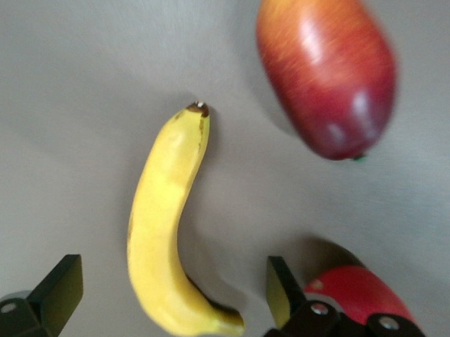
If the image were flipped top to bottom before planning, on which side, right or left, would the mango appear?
right

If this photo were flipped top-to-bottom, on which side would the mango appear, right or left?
right

